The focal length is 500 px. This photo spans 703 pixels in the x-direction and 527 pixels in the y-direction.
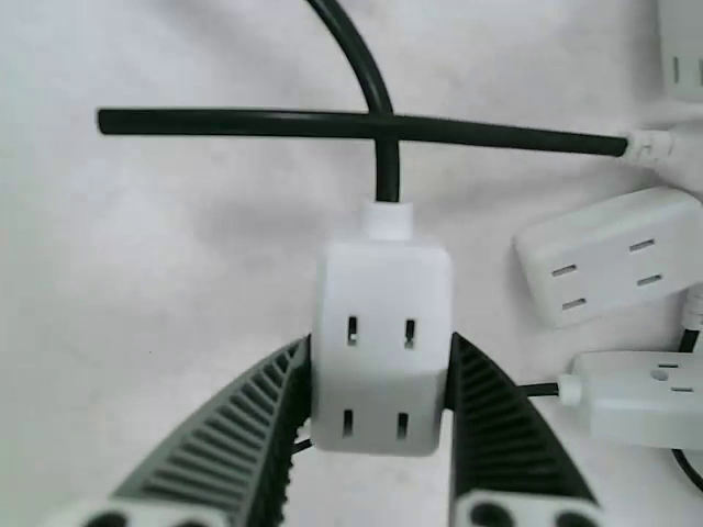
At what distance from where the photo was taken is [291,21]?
0.115 meters

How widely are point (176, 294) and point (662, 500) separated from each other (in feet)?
0.775

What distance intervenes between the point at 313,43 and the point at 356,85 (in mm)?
14

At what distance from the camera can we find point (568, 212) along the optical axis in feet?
0.481

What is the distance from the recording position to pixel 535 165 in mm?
138

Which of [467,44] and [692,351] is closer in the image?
[467,44]

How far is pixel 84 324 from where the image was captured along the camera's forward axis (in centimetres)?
15.9

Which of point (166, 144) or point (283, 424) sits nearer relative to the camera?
point (283, 424)

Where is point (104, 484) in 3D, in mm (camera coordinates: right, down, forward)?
(-96, 92, 204)

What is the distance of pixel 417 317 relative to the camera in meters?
0.103

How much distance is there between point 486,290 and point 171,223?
3.86 inches

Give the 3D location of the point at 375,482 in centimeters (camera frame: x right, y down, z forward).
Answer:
(1.5, 9.4, 21.0)

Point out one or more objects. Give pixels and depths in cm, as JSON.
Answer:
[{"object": "white outlet block", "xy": [383, 290], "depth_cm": 10.2}]

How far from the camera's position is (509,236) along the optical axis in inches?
5.90

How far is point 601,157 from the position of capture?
0.455ft

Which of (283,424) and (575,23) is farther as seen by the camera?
(575,23)

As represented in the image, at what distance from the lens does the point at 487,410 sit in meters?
0.094
